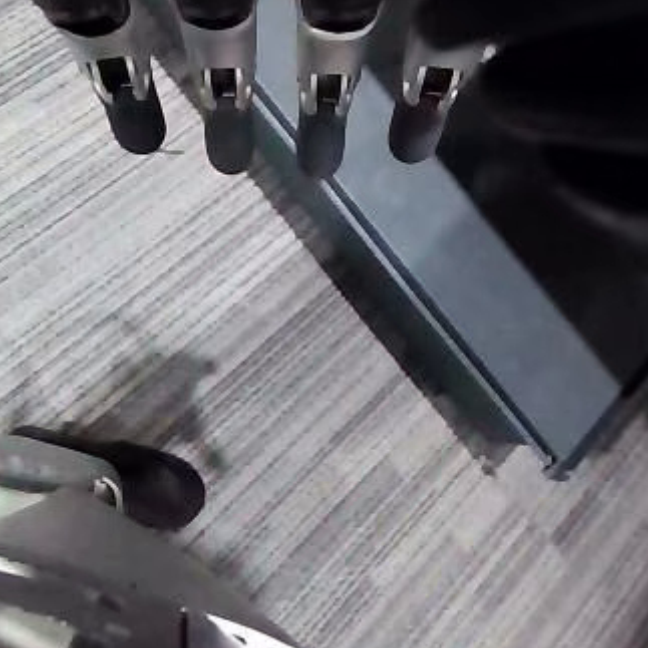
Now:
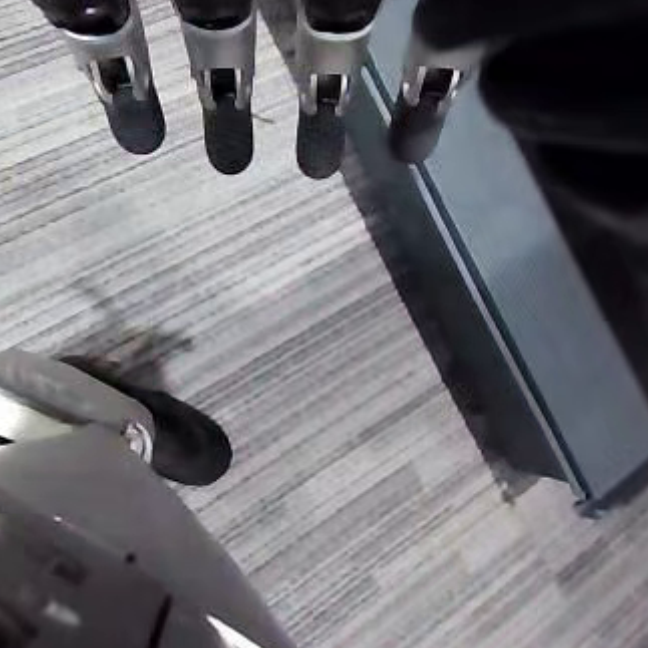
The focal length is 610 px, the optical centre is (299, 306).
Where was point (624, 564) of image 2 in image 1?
[617, 511]
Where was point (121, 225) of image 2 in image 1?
[49, 286]
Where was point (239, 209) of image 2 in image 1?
[165, 246]
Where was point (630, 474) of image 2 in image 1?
[592, 428]
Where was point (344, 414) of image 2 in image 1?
[309, 424]
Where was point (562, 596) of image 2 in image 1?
[561, 556]
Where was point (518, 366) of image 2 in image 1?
[460, 346]
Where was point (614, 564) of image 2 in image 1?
[607, 513]
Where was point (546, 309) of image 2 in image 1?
[477, 285]
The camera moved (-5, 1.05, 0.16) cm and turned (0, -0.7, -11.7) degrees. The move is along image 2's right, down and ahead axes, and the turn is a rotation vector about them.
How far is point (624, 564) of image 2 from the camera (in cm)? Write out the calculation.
In image 1: (617, 511)
Lens distortion: small
Corrected for the turn = (617, 511) rotated by (0, 0.7, 11.7) degrees = (578, 574)
Shift in x = 578 − 624 = -46 px
Pixels from centre = 578 − 299 = 279 px
Depth = (focal length × move right − pixels from centre × move ahead) / shift = (610 × (-5) − 279 × 0.16) / (-46) = (-3050 − 44.64) / (-46) = -3094.64 / (-46) = 67.3 cm
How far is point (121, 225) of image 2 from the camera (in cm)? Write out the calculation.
In image 1: (49, 286)
Lens distortion: small
Corrected for the turn = (49, 286) rotated by (0, 0.7, 11.7) degrees = (67, 237)
Shift in x = 67 − 121 = -54 px
Pixels from centre = 67 − 299 = -232 px
Depth = (focal length × move right − pixels from centre × move ahead) / shift = (610 × (-5) − (-232) × 0.16) / (-54) = (-3050 − (-37.12)) / (-54) = -3012.88 / (-54) = 55.8 cm
